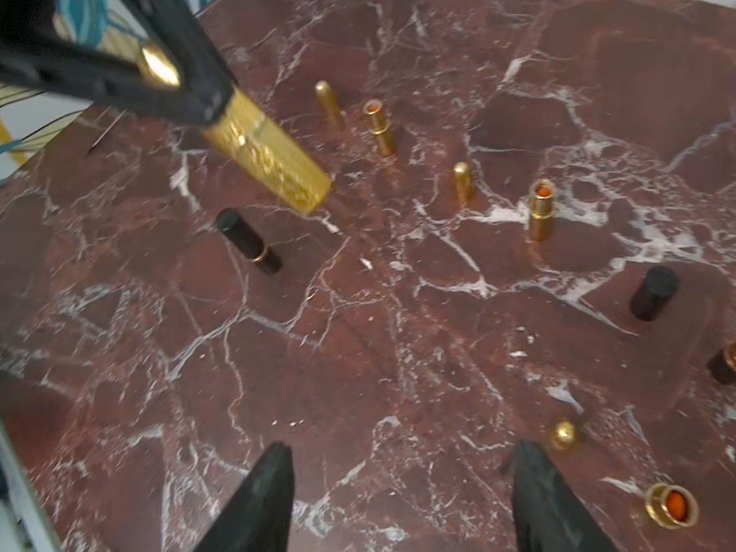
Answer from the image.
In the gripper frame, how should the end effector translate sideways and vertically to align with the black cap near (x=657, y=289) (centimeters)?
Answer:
Right 16.6 centimeters, down 8.3 centimeters.
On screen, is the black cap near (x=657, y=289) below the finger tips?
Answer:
No.
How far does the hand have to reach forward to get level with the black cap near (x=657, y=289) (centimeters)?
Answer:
17.5 centimeters.
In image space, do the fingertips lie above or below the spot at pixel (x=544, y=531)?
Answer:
Above.
